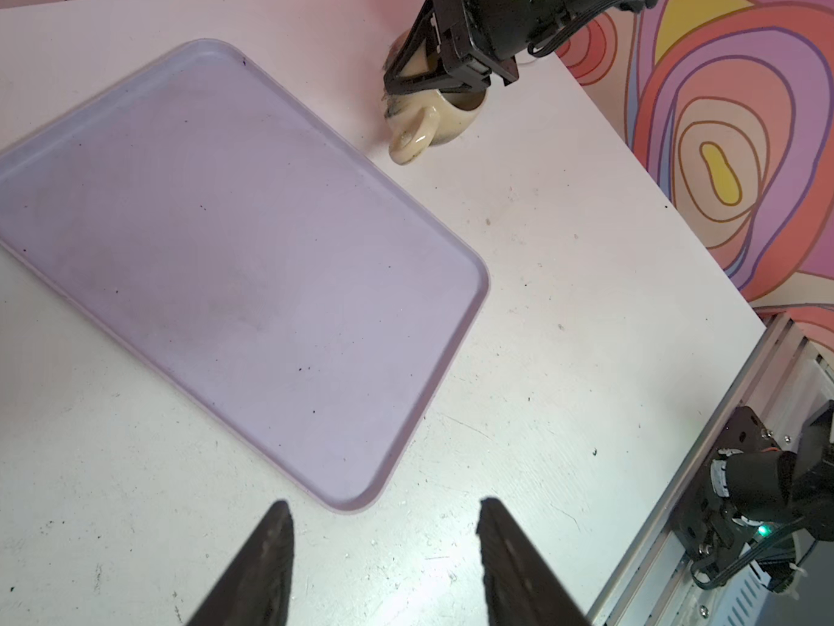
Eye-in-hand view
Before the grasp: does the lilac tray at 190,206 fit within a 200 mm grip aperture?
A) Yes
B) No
B

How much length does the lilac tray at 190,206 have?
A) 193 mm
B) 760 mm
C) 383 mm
C

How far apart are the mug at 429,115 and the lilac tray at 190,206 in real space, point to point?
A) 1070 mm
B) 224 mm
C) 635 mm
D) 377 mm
B

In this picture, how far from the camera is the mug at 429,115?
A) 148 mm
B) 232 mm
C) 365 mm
C

